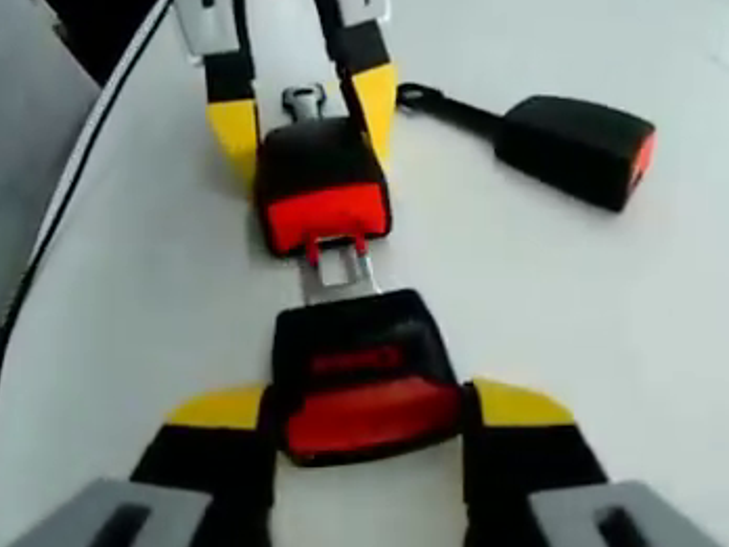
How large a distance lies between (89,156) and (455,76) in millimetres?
258

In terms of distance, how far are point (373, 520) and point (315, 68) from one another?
0.295 meters

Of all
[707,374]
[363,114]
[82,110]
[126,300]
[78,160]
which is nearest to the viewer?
[707,374]

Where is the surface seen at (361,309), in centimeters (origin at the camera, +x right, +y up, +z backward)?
(-0.1, -1.1, -13.4)

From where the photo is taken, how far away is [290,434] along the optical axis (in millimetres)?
109

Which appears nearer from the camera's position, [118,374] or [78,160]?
[118,374]

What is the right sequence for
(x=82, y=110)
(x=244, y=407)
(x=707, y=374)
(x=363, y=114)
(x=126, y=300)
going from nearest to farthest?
(x=244, y=407)
(x=707, y=374)
(x=126, y=300)
(x=363, y=114)
(x=82, y=110)

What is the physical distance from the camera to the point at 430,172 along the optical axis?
8.12 inches

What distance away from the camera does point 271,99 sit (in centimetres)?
27.1

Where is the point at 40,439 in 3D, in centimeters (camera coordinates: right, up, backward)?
(-11.5, -6.7, -12.1)

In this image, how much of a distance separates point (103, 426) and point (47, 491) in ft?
0.116

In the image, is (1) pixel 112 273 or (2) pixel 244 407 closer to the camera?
(2) pixel 244 407

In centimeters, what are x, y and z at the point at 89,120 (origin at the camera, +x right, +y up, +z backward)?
(-21.9, 11.2, -28.5)

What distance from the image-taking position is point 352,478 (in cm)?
11.8

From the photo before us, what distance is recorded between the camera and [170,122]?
263 millimetres

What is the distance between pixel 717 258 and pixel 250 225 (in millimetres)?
213

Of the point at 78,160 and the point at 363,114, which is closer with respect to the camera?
the point at 363,114

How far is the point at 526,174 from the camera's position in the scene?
0.656ft

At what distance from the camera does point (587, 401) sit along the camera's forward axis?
12.5 centimetres

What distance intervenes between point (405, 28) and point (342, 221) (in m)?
0.279

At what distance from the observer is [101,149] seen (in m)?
0.249

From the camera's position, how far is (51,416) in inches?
5.05

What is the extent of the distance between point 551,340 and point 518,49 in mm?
268
